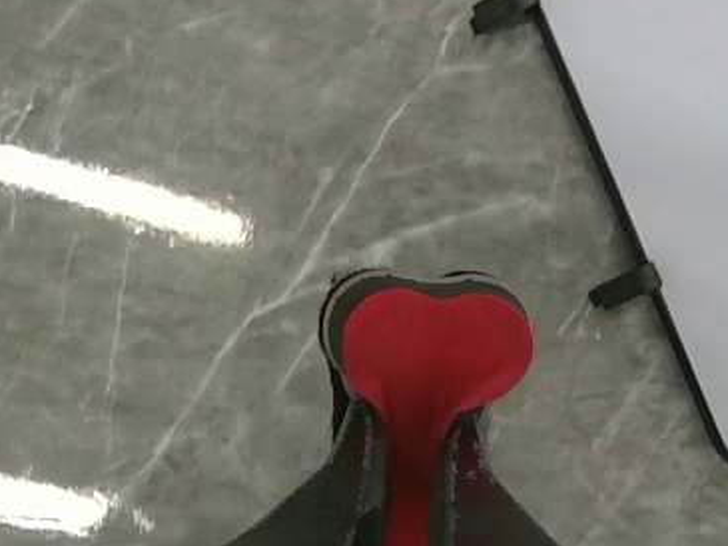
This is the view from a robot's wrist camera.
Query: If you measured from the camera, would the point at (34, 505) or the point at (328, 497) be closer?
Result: The point at (328, 497) sits closer.
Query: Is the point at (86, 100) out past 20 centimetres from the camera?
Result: Yes
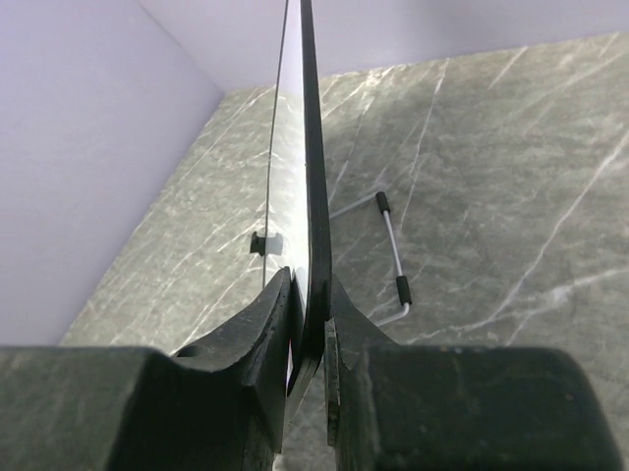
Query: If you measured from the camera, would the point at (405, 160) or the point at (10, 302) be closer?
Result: The point at (405, 160) sits closer.
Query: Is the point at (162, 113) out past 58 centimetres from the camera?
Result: Yes
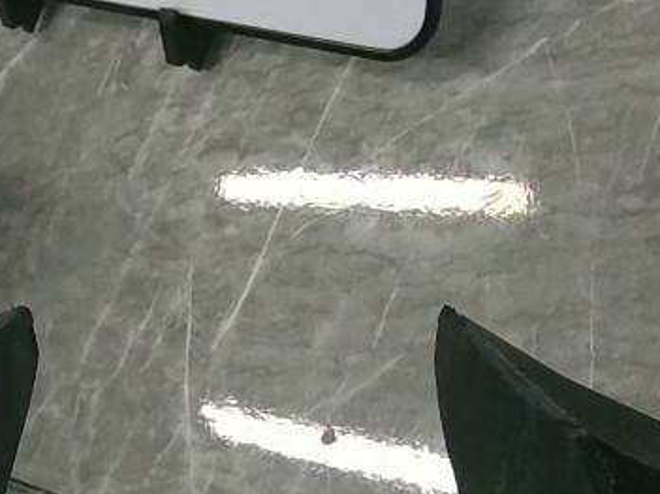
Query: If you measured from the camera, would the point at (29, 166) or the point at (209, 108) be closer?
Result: The point at (209, 108) sits closer.
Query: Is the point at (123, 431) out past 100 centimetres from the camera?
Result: No
